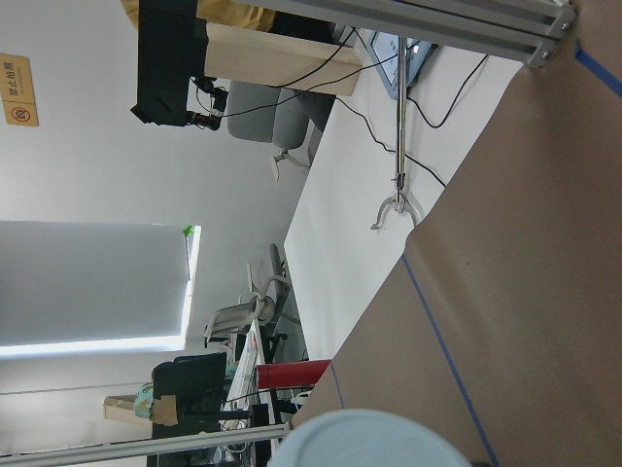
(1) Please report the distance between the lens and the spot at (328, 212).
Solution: 135.0 centimeters.
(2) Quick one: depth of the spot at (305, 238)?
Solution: 152.8 centimeters.
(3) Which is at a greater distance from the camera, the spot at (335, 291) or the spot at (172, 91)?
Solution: The spot at (335, 291).
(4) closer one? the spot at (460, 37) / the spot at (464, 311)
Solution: The spot at (460, 37).
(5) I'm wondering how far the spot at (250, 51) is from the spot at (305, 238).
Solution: 65.4 centimeters.
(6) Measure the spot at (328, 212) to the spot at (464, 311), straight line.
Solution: 76.3 centimeters.
